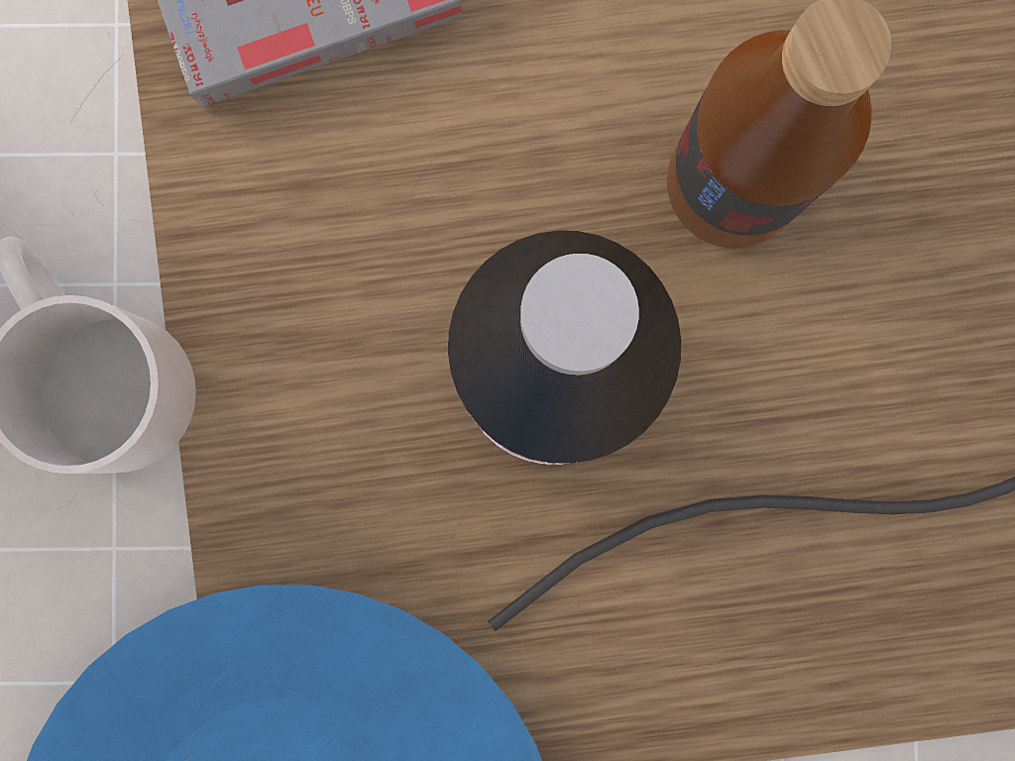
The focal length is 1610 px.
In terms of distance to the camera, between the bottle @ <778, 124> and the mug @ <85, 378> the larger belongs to the mug.
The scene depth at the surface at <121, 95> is 28.2 inches.
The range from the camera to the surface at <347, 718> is 27.4 inches.
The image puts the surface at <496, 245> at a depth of 28.0 inches.
